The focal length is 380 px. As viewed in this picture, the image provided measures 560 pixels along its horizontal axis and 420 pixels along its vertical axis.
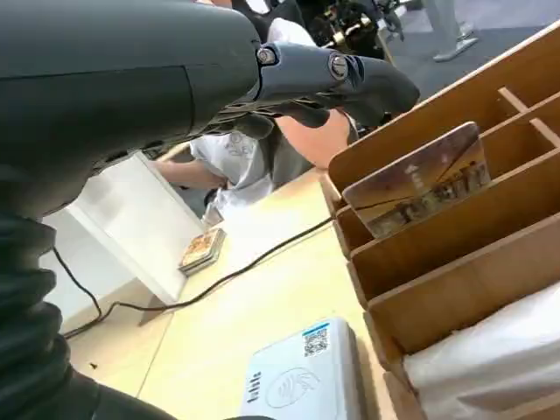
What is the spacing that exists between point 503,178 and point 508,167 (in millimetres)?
27

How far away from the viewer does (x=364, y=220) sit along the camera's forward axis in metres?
0.163

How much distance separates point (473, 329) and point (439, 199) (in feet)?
0.179

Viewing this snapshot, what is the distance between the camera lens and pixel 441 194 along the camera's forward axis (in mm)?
156

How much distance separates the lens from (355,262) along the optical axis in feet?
0.572

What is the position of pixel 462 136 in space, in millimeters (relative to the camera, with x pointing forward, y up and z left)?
(137, 28, -68)

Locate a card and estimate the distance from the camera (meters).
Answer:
[417,179], 0.148 meters

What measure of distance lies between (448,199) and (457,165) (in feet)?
0.059

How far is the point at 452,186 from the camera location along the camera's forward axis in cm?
15.4

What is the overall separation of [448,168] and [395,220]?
3.2cm

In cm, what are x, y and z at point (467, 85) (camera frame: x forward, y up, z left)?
(18.5, 6.3, -9.5)

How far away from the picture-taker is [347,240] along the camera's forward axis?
190 mm

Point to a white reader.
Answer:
(300, 381)

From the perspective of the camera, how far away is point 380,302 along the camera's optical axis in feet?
0.508

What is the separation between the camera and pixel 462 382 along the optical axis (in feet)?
0.456

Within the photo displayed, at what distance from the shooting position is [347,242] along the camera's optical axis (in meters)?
0.188
